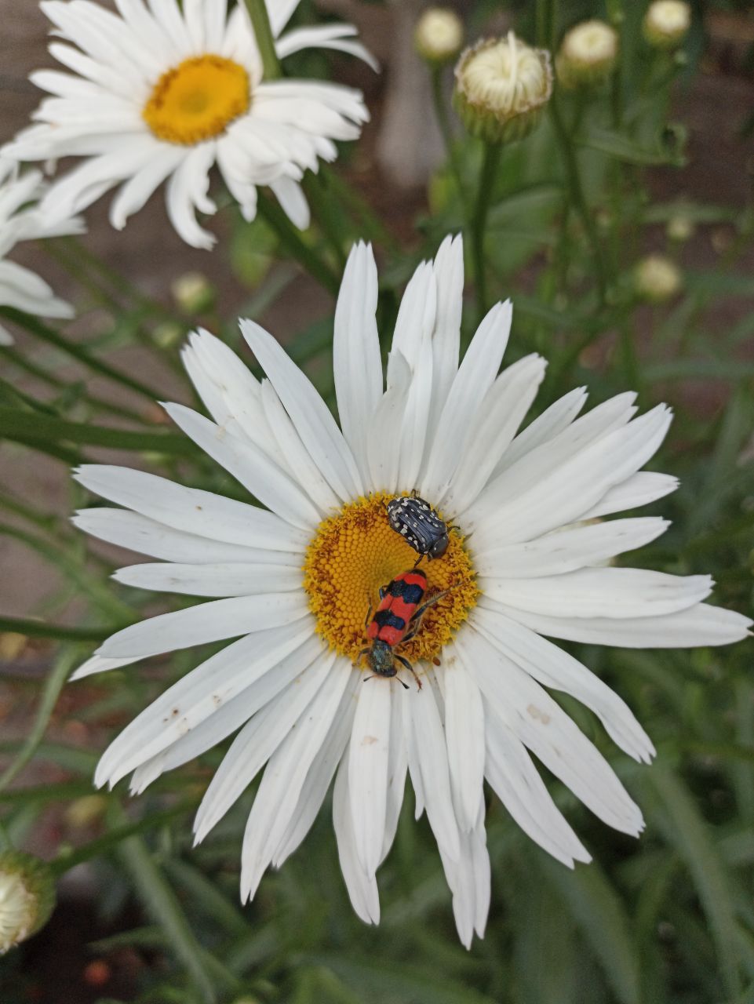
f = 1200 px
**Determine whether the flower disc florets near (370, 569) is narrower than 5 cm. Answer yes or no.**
yes

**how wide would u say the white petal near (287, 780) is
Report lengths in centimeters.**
My estimate is 0.5 cm.

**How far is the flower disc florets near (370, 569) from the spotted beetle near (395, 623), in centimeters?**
Around 1.3 cm, point to point.

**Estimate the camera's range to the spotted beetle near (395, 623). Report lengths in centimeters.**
Roughly 15.0 cm from the viewpoint.

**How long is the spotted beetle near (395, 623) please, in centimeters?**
Roughly 1.6 cm at its longest.

